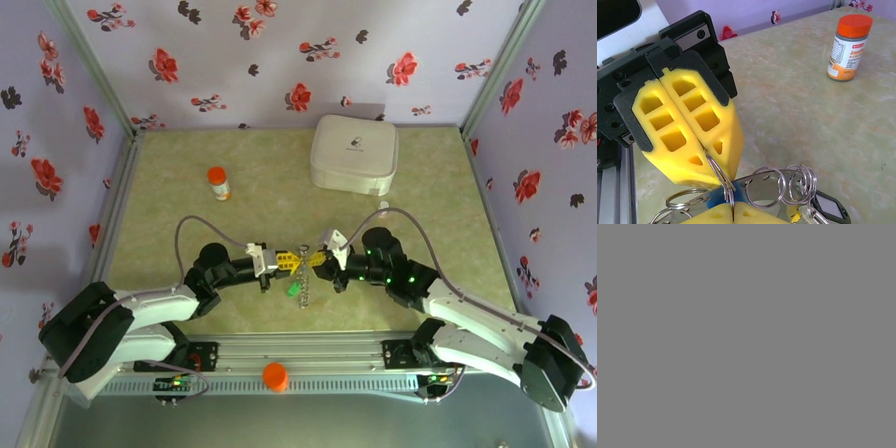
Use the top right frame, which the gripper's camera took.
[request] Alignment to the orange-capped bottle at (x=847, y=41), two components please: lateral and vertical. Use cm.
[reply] right 20.2; up 6.1
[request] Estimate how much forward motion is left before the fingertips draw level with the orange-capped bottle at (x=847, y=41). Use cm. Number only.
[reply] 32.3
